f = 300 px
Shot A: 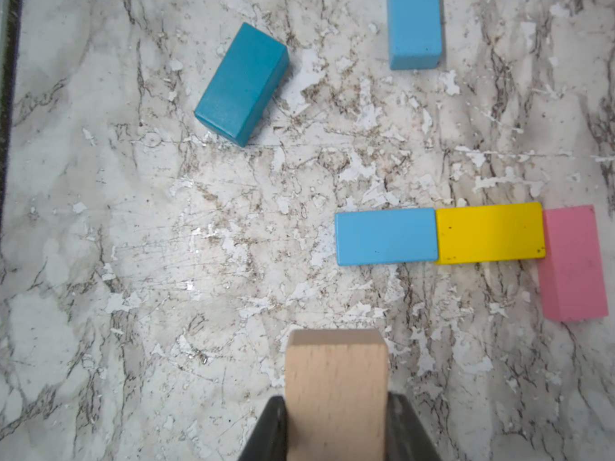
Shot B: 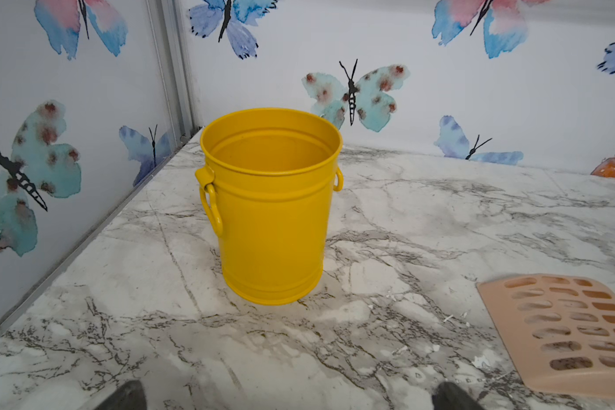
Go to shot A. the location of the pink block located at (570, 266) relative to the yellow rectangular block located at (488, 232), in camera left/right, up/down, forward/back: 47 millimeters to the right, 18 millimeters down and 0 millimeters back
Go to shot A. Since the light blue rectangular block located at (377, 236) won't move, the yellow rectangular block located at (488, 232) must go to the left in the image to meet it.
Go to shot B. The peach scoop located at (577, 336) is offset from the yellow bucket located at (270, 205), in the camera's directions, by 207 millimeters to the right, 81 millimeters down and 18 millimeters forward.
